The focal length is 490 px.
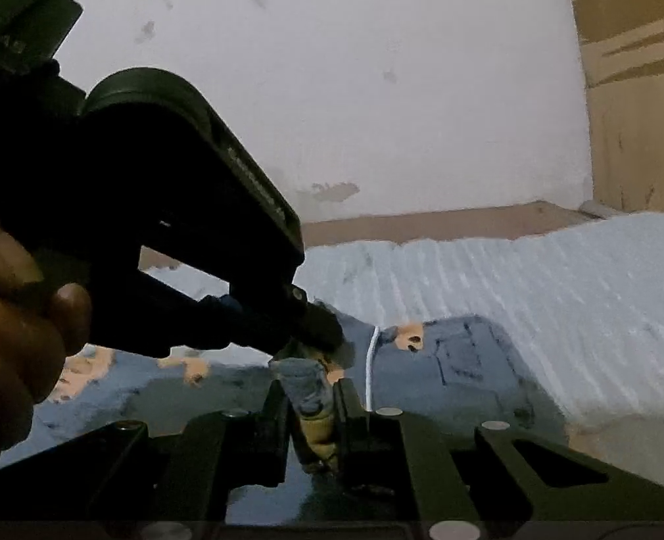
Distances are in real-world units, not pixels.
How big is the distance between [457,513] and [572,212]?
1.240 m

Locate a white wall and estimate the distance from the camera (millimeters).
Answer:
(273, 19), 1389 millimeters

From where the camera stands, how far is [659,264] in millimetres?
437

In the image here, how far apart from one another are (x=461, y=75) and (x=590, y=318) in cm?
120.8

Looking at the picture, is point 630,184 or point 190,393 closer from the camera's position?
point 190,393

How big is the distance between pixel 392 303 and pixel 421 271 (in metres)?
0.088

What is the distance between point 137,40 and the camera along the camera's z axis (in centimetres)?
143.9

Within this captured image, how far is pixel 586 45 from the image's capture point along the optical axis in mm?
1233

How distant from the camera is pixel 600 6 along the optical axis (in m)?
1.065

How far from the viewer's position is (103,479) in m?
0.064

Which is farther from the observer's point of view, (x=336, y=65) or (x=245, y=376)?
(x=336, y=65)

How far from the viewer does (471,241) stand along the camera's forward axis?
0.625 m

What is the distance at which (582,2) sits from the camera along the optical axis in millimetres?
1180

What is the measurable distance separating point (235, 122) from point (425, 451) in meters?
1.520

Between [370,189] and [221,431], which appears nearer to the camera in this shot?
[221,431]

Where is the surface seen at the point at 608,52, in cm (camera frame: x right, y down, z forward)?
(75.9, -59.1, 109.3)

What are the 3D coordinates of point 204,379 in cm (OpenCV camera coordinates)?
(-8.2, 7.1, 30.6)

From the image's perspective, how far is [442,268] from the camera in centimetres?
52.8

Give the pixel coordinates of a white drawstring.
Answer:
[368, 380]
